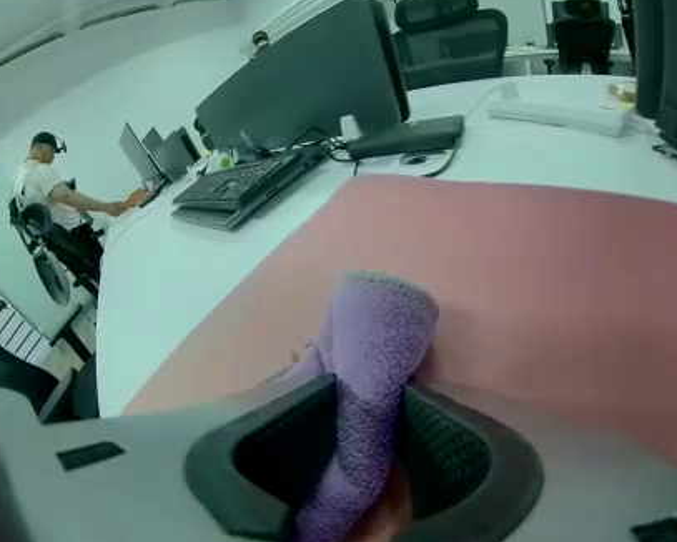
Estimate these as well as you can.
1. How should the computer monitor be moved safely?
Hold its frame or stand, not the screen.
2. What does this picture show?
A gripper holds a fuzzy purple cloth over a pink mat on a white office desk, with computer equipment, chairs and a seated person wearing a cap in the background.
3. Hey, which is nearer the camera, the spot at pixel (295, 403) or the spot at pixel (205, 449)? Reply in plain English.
From the camera's viewpoint, the closer of the spot at pixel (295, 403) and the spot at pixel (205, 449) is the spot at pixel (205, 449).
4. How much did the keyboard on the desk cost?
I can't tell the keyboard's price from the photo.
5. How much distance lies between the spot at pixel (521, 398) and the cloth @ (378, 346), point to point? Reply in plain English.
A string stretched from the spot at pixel (521, 398) to the cloth @ (378, 346) would measure 2.9 inches.
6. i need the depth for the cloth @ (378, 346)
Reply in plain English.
Looking through the camera, the cloth @ (378, 346) is about 3.8 inches away.
